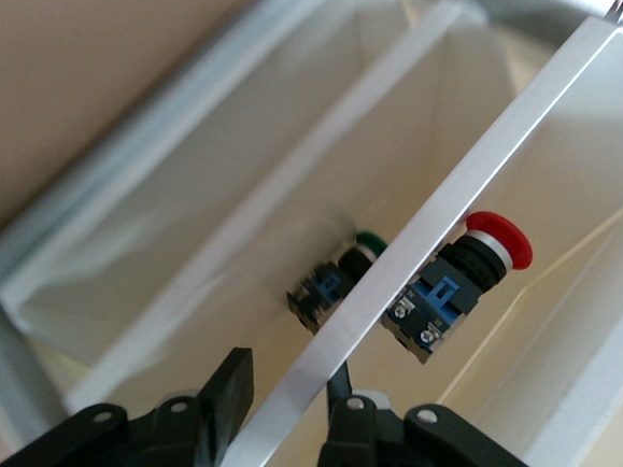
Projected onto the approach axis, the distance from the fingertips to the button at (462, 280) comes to 0.046 m.
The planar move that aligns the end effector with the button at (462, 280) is 0.085 m right and 0.025 m up.
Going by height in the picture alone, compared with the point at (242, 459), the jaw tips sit higher.
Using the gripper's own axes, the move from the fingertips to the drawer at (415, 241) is 0.046 m right, 0.054 m up and 0.014 m back.
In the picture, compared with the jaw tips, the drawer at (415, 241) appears higher.
